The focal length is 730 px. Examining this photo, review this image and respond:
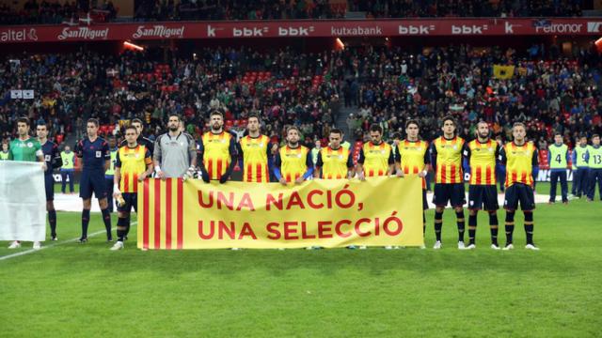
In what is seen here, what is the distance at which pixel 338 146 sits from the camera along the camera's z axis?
1271 centimetres

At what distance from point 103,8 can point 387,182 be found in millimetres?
35157

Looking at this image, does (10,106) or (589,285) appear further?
(10,106)

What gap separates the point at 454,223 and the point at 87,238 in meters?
7.97

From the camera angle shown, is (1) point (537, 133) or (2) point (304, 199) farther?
(1) point (537, 133)

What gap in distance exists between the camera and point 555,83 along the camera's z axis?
3631 centimetres

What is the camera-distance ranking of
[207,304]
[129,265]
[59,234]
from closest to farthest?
[207,304] → [129,265] → [59,234]

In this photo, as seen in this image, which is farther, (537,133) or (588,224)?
(537,133)

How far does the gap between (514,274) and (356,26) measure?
31445 mm

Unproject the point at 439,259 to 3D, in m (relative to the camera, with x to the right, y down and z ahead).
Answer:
(2.09, 1.37, 11.06)

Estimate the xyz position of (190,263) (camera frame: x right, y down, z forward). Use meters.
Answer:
(-1.64, 1.40, 10.89)

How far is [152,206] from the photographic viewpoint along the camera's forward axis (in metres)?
11.6

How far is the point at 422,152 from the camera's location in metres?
12.6

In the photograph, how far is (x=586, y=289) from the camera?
345 inches

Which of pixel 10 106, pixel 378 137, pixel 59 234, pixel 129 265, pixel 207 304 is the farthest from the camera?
pixel 10 106

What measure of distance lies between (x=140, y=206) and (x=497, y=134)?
2281 centimetres

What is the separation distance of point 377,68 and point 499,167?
52.5 feet

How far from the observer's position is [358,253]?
11.9 m

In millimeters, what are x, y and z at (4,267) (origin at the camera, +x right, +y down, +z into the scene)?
(-4296, 1423, 10625)

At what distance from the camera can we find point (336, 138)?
1245 cm

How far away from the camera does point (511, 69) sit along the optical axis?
37.9m

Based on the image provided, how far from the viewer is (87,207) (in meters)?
13.2

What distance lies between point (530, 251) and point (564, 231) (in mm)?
3389
